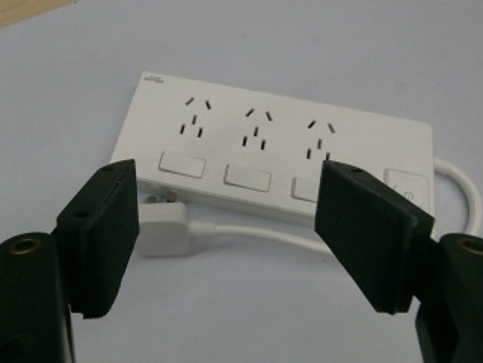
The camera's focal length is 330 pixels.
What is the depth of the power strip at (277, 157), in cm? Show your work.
True span ~ 20.9 cm
Opposite edges: (123, 129), (432, 186)
Span in pixels = sqrt((432 - 123)**2 + (186 - 129)**2) = 314 px
Depth = focal length * true span / span in pixels = 330 * 20.9 / 314 = 22.0 cm
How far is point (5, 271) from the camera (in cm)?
6.3
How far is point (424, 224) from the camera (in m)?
0.074
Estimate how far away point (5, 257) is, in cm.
6.7
